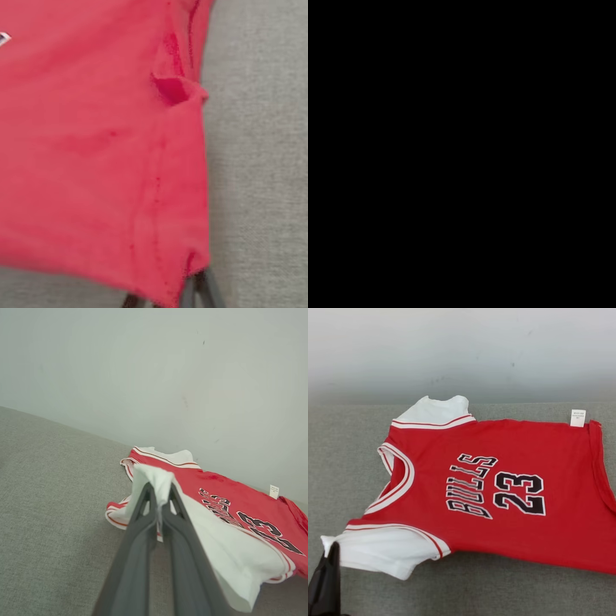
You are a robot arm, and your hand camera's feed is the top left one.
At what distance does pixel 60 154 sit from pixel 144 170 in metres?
0.037

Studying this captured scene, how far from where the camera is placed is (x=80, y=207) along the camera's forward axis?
0.149 metres

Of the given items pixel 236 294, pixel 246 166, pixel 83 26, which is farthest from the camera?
pixel 83 26

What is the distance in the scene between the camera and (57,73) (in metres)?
0.242

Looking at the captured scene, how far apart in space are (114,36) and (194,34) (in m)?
0.045

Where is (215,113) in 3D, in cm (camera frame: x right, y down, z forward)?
(2.8, -1.8, 21.0)

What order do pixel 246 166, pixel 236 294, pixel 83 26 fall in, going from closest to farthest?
1. pixel 236 294
2. pixel 246 166
3. pixel 83 26

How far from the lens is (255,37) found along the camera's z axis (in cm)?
25.0

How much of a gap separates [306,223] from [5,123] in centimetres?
13.0

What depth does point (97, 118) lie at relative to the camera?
0.199m

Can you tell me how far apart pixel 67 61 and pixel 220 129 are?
9.7 cm

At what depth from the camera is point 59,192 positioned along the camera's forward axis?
0.157 meters

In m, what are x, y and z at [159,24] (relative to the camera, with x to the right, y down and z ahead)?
(0.003, -0.071, 0.271)

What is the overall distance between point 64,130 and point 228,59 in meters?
0.095

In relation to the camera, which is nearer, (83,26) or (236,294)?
(236,294)

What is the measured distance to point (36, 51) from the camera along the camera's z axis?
0.257 m

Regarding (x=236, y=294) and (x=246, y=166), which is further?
(x=246, y=166)

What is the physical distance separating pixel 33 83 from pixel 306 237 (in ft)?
0.494

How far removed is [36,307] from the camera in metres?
0.159

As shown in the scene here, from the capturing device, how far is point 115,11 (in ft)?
0.929

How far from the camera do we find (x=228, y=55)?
9.49 inches

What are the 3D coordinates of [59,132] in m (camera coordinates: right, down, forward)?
(-0.038, -0.008, 0.192)
